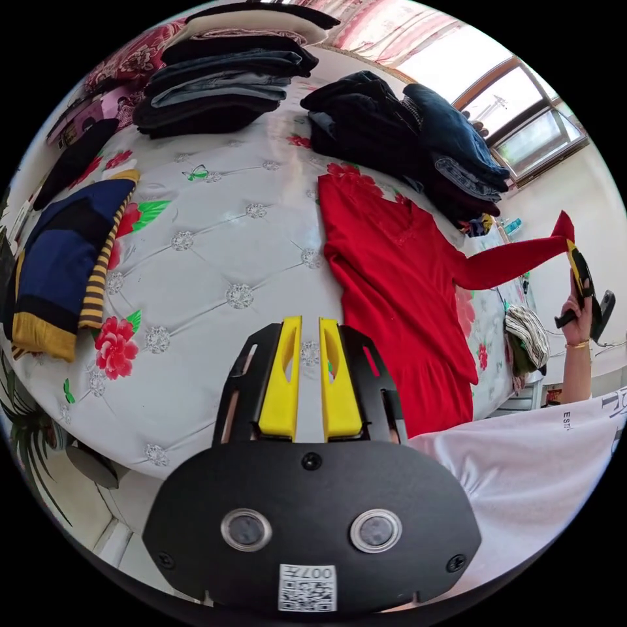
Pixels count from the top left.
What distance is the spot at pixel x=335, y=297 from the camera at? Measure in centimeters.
Depth: 28.5 cm.
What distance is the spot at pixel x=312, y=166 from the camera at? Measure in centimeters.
Depth: 34.6 cm.
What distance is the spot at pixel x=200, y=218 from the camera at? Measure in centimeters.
Depth: 23.4 cm.
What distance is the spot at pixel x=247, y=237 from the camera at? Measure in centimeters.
Depth: 25.6 cm.
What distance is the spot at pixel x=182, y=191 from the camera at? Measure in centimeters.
Depth: 23.0 cm.
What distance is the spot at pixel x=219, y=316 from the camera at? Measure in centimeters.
Depth: 21.9 cm.
